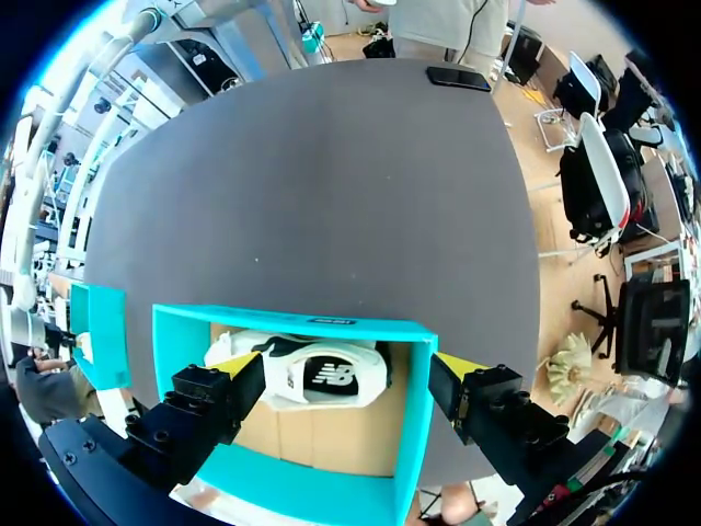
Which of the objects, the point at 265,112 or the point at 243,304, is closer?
the point at 243,304

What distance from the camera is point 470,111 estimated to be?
0.365 m

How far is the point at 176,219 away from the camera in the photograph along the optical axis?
0.436 metres

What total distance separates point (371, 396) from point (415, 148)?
397mm

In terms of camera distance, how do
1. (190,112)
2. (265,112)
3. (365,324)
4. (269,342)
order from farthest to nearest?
(190,112) > (265,112) > (269,342) > (365,324)

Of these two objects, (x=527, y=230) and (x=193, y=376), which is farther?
(x=527, y=230)

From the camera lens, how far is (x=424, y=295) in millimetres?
332

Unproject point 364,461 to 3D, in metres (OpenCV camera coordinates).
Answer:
(0.027, 0.332, 0.295)

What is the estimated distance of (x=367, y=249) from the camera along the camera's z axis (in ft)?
1.165

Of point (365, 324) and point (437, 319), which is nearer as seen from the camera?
point (365, 324)

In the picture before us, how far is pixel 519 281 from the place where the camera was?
0.309 metres

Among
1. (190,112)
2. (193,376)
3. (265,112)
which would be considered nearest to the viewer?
(193,376)

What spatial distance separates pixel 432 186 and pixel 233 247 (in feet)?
1.211

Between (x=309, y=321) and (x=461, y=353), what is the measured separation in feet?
0.770

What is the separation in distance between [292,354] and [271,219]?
24.3 cm

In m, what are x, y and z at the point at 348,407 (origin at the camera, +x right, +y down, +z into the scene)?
(0.000, 0.158, 0.231)

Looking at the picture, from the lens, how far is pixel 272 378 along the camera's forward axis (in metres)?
0.243

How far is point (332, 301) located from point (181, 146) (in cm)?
64.8

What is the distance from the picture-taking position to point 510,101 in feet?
3.685

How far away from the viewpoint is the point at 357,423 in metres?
0.310

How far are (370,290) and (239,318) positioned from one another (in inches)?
7.57

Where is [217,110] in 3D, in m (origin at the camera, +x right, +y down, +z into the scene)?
(-0.389, -0.470, 0.485)

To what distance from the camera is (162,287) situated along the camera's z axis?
41.6 cm
